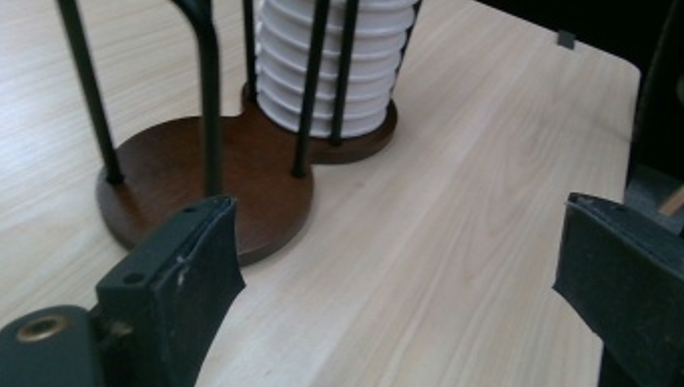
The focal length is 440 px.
[request] 22in — is the surface at (91, 159) closer than that to the camera? Reply YES or NO.
[reply] YES.
[request] Roughly how far is the dark wooden cup holder at (181, 177) from the surface at (221, 273) in the actual scene? Use inches. No need to be exact.
[reply] 6in.
[request] Need depth of the dark wooden cup holder at (181, 177) from the camera. Use inches. No need to be exact.
[reply] 9in.
[request] The surface at (221, 273) closer than 6in to the lens? Reply YES or NO.
[reply] YES.
[request] Looking at this photo, what's the depth of the surface at (147, 171)? Use inches. No need to be exact.
[reply] 9in.
[request] Checking: how far is the surface at (510, 355) from my camera right now? Use inches. No need to be exact.
[reply] 8in.
[request] At what distance from the camera does the surface at (129, 159) appear? Use inches. No need to be exact.
[reply] 9in.
